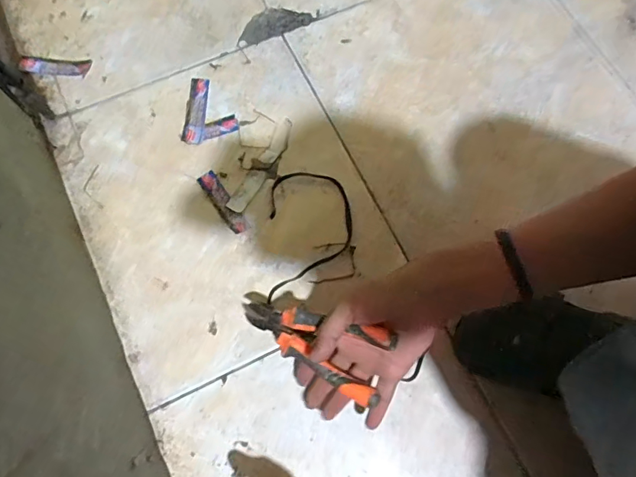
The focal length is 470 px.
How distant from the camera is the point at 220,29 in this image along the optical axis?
2.166 ft

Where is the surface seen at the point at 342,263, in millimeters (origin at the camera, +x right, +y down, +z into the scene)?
(29, 29, 562)

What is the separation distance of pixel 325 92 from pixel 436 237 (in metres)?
0.24

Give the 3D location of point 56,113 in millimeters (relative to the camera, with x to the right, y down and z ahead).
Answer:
(-352, -168, 617)

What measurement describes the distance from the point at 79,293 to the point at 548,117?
0.63 meters

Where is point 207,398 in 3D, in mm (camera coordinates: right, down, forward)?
(-123, 177, 520)

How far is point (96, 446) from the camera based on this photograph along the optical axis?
0.39 meters

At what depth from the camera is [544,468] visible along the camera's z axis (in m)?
0.50

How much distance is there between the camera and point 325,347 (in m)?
0.42

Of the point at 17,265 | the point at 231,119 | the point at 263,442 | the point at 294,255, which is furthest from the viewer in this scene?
the point at 231,119

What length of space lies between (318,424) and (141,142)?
1.336 feet

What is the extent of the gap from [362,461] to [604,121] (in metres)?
0.54

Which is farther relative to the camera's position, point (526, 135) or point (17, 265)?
point (526, 135)

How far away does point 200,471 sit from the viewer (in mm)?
501

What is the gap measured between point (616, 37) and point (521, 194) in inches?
12.69

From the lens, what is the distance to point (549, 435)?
50.9 centimetres

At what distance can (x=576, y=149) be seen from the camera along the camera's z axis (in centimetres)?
62.0

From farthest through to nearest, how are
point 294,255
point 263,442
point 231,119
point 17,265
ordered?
1. point 231,119
2. point 294,255
3. point 263,442
4. point 17,265

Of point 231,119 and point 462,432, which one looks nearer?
point 462,432

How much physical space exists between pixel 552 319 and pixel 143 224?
47.8 cm

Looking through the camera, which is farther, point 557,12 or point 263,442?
point 557,12

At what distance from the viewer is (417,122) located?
24.21 inches

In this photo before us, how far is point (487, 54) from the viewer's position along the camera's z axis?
659mm
